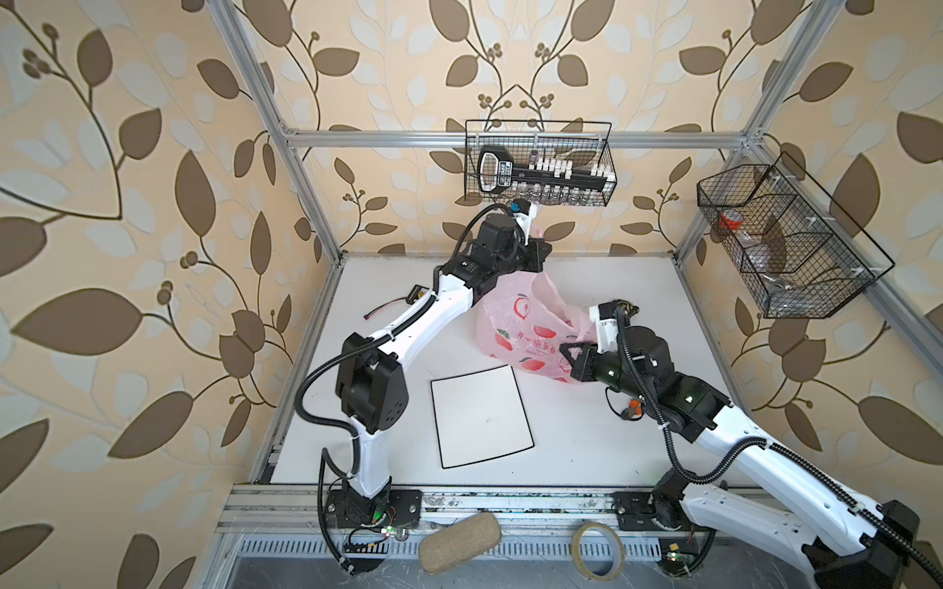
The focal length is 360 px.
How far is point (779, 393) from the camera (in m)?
0.855
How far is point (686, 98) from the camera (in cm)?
86.9
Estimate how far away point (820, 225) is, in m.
0.706
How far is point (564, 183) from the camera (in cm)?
85.5
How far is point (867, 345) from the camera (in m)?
0.655
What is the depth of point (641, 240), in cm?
122.1
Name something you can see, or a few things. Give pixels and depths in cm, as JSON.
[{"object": "black tool set in basket", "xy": [538, 180], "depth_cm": 86.7}, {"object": "red-capped item in basket", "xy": [731, 222], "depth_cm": 90.4}]
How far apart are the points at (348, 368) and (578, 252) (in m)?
0.944
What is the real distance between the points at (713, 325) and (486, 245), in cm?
85.2
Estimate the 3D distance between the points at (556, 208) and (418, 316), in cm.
74.9
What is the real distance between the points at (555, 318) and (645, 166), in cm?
53.9
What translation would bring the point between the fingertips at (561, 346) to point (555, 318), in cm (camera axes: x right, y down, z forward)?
-0.2, -5.3, 5.4
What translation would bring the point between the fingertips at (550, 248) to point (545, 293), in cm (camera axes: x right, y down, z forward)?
-0.4, 10.2, 4.2
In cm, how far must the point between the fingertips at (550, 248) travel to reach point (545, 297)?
11.9
